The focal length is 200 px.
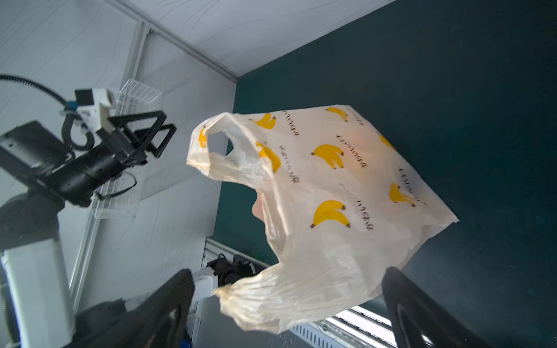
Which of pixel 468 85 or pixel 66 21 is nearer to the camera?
pixel 468 85

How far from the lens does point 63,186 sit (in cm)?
31.0

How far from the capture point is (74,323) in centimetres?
33.4

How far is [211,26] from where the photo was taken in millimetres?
697

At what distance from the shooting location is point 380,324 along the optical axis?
2.98 inches

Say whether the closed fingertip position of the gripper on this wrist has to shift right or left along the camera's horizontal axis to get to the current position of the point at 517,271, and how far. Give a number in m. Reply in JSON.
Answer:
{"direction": "right", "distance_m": 0.360}

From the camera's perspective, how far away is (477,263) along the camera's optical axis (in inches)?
13.07

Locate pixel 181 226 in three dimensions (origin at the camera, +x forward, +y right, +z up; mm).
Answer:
(791, -426, -220)

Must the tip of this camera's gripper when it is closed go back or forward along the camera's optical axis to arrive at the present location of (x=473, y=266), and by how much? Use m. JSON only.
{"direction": "forward", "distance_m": 0.240}

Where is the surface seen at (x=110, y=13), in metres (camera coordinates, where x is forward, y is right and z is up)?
(0.613, -0.554, 0.459)

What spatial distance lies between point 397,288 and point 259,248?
0.65m

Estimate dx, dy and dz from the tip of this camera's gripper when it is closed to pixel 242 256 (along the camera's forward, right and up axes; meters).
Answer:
(0.597, -0.154, -0.241)

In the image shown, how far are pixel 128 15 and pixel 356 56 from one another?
74.8 centimetres

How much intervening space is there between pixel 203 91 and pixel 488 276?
3.214ft

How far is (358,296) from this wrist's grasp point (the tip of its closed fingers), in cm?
13.0

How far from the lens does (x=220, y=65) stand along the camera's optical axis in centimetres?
88.7

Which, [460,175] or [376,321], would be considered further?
[460,175]

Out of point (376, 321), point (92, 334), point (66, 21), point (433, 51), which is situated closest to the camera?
point (376, 321)

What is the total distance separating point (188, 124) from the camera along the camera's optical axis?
0.80 metres

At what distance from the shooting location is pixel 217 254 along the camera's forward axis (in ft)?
2.60

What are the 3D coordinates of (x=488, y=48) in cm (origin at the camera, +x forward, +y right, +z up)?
(37.7, 39.1, 22.0)

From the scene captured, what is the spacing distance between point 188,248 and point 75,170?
23.20 inches

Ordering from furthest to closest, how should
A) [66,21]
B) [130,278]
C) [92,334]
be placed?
[130,278]
[66,21]
[92,334]

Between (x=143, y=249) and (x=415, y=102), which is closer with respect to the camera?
(x=415, y=102)

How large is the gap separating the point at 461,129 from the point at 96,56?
974mm

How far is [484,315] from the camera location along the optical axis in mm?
316

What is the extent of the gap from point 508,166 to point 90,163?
0.70 m
